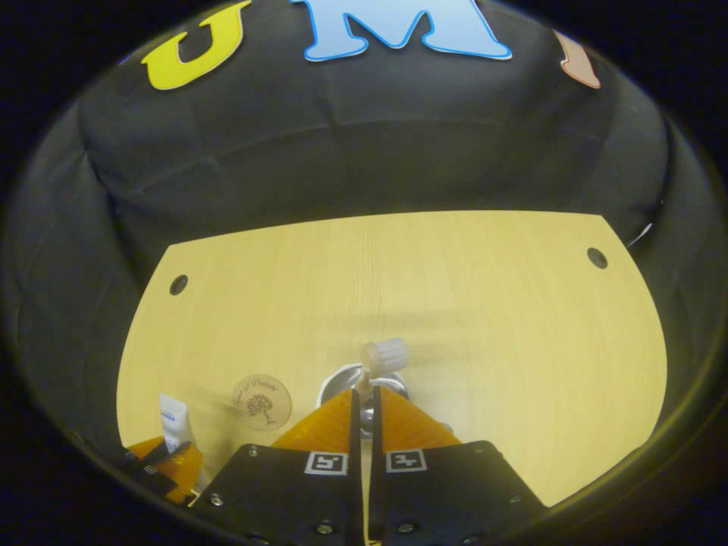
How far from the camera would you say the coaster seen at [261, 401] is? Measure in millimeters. 240 millimeters
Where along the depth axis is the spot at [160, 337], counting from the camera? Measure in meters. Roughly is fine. 0.31 meters
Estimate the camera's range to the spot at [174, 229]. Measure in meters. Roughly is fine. 0.59 meters
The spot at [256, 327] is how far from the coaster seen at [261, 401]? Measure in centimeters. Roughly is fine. 12 centimeters
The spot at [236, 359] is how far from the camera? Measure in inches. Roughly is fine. 11 inches
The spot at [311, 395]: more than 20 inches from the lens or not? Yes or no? No
